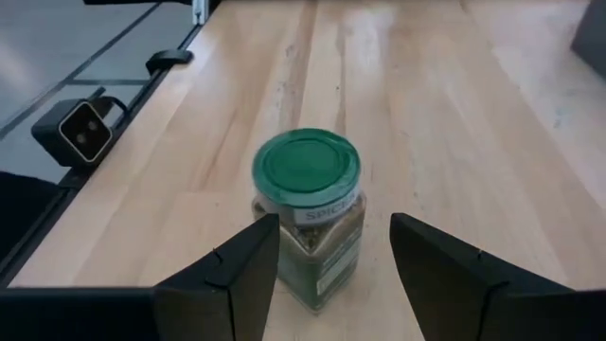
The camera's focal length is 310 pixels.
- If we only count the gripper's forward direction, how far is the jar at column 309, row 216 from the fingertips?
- approximately 8 mm
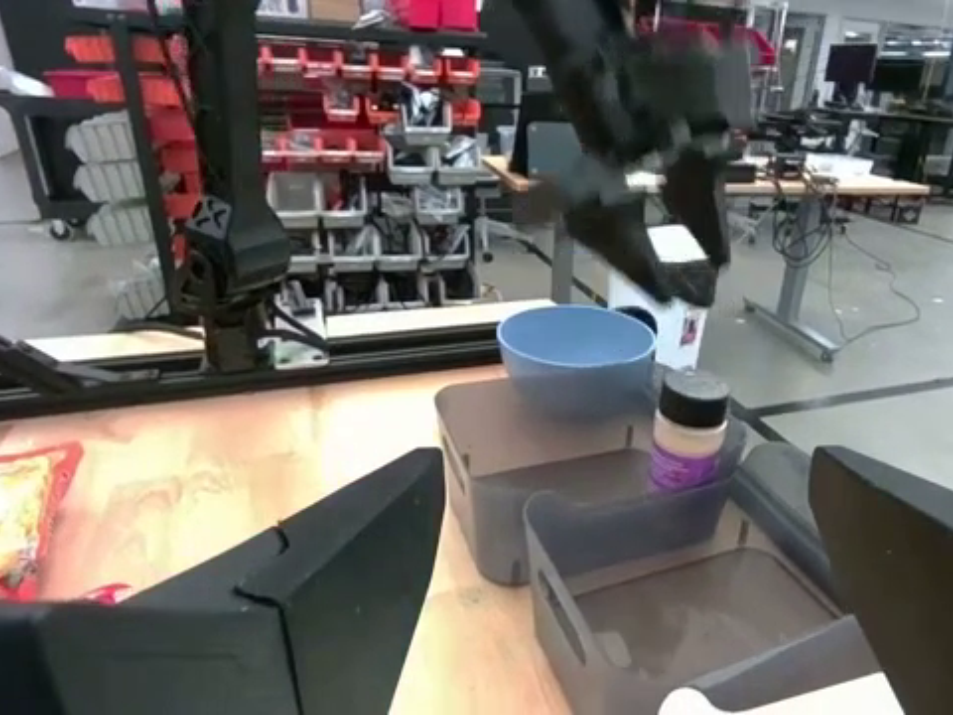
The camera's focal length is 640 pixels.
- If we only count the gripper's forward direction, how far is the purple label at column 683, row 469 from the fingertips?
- approximately 275 mm
